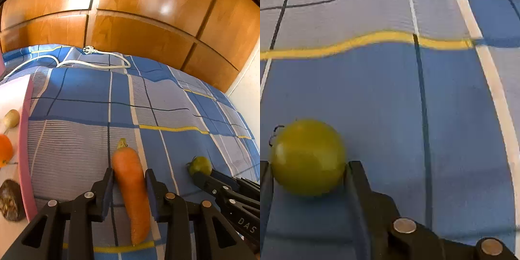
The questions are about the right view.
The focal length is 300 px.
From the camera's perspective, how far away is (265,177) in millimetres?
103

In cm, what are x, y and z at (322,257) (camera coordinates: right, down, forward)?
(-2.6, 5.6, 11.7)

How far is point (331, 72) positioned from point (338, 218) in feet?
0.269

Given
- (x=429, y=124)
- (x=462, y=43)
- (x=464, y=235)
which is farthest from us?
(x=462, y=43)

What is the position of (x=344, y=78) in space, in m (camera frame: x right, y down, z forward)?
(-0.025, -0.028, 0.161)

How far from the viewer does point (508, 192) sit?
12.5cm

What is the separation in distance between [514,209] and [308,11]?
6.94 inches

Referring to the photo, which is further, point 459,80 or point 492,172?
point 459,80

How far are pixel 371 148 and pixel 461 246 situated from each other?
2.73 inches

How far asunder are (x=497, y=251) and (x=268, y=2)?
21.7 centimetres

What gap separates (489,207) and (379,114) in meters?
0.071

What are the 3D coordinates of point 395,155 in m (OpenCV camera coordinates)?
(0.003, 0.012, 0.139)

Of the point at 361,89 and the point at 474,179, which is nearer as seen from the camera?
the point at 474,179

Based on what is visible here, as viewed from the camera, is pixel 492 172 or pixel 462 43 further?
pixel 462 43

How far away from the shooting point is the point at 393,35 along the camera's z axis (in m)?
0.171

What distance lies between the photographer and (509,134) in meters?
0.141

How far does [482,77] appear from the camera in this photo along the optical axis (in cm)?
15.8

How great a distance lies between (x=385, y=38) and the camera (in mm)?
170

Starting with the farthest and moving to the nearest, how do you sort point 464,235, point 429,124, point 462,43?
point 462,43
point 429,124
point 464,235

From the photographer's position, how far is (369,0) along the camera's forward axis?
186mm

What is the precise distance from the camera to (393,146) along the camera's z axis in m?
0.141

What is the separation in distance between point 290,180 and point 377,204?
39mm

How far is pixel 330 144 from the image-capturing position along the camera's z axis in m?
0.115
